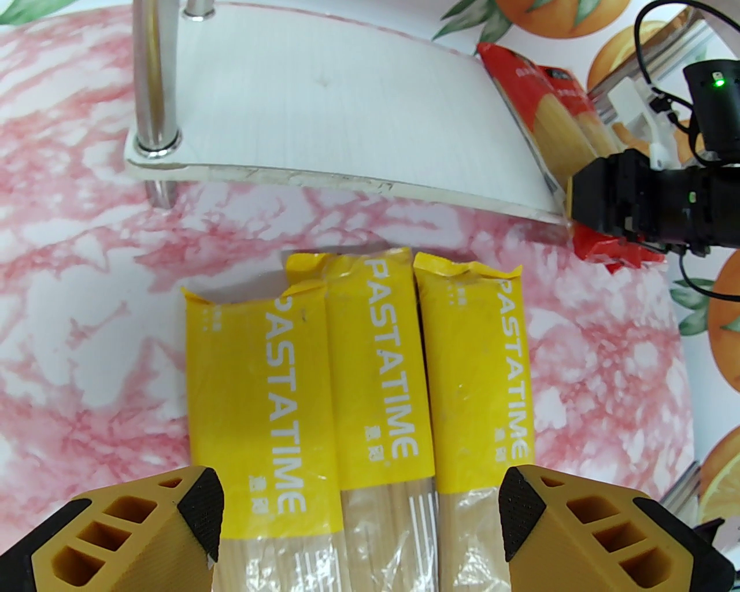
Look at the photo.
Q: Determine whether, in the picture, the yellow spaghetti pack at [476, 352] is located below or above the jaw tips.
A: above
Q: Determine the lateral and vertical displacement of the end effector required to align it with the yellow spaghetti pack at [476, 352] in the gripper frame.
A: right: 8.6 centimetres, then down: 5.8 centimetres
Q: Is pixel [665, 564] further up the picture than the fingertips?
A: no
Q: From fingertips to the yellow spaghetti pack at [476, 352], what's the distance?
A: approx. 17.0 centimetres
